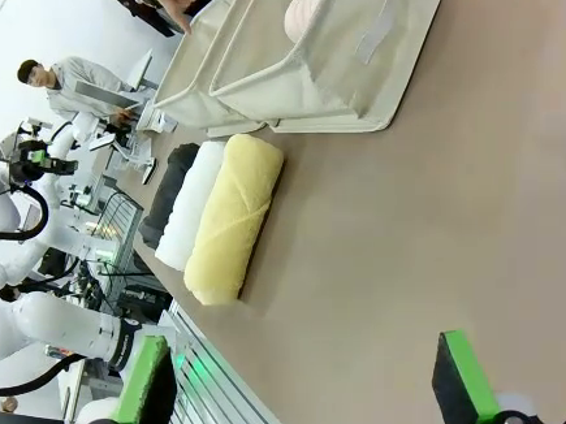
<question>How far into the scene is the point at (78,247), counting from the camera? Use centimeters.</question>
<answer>~204.4 centimeters</answer>
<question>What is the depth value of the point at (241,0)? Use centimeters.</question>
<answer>~68.6 centimeters</answer>
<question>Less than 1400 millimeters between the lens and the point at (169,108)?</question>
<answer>yes</answer>
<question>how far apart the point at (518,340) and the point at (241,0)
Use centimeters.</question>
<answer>~62.3 centimeters</answer>
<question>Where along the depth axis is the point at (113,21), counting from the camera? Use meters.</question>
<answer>~3.975 meters</answer>
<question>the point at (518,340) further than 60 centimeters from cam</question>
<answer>no</answer>
